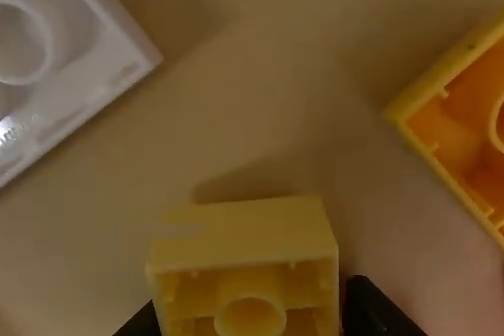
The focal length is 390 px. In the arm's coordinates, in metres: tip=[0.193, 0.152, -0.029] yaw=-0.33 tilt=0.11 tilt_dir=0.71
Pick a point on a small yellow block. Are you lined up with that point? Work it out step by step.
Small yellow block: pixel (249, 239)
Going straight down, the gripper lands at: (266, 304)
Gap right in the image ≈ -0.004 m
Gap up in the image ≈ 0.028 m
Image right, in the arm's axes = (cos(yaw), sin(yaw)) = (cos(-0.33), sin(-0.33)) = (0.946, -0.324)
Image up, in the arm's axes = (-sin(yaw), cos(yaw)) = (0.324, 0.946)
Move = gap right × image right + gap up × image up = -0.004 × (0.946, -0.324) + 0.028 × (0.324, 0.946) = (0.005, 0.028) m
Goal = tip + move = (0.193, 0.152) + (0.005, 0.028) = (0.198, 0.180) m
Length of the move = √(0.005² + 0.028²) = 0.028 m
Lined up (within 0.02 m)? 0.028 ≥ 0.02, so no
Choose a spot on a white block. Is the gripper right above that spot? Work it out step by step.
White block: pixel (11, 49)
Going straight down, the gripper lands at: (266, 304)
Gap right in the image ≈ -0.044 m
Gap up in the image ≈ 0.061 m
Image right, in the arm's axes = (cos(yaw), sin(yaw)) = (cos(-0.33), sin(-0.33)) = (0.946, -0.324)
Image up, in the arm's axes = (-sin(yaw), cos(yaw)) = (0.324, 0.946)
Move = gap right × image right + gap up × image up = -0.044 × (0.946, -0.324) + 0.061 × (0.324, 0.946) = (-0.022, 0.072) m
Goal = tip + move = (0.193, 0.152) + (-0.022, 0.072) = (0.171, 0.224) m
Length of the move = √((-0.022)² + 0.072²) = 0.075 m
Lined up (within 0.02 m)? 0.075 ≥ 0.02, so no
